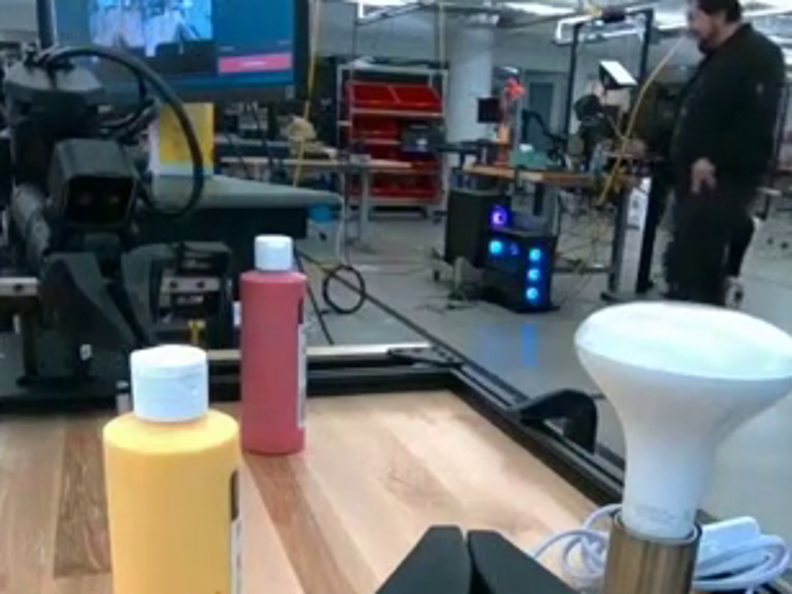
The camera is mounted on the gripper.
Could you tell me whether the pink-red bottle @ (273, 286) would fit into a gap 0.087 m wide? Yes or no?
Yes
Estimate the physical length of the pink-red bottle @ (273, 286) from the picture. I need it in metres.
0.164 m
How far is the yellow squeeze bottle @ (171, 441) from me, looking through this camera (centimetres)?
29.6 cm
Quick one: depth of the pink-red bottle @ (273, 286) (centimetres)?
60.5 cm
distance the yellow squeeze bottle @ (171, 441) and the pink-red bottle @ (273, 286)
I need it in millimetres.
326 mm
